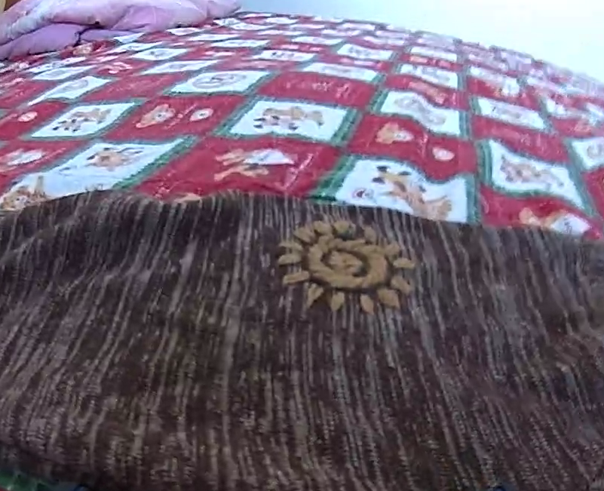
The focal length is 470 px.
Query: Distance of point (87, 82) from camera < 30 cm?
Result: No.
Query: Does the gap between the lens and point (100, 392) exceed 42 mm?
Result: Yes.
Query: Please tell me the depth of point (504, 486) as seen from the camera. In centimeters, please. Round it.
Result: It's 9 cm away.
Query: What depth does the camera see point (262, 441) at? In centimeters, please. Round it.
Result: The depth is 10 cm.
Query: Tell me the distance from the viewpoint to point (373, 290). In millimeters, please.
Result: The depth is 153 mm.
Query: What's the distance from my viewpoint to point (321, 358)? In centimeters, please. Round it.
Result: Point (321, 358) sits about 12 cm away.
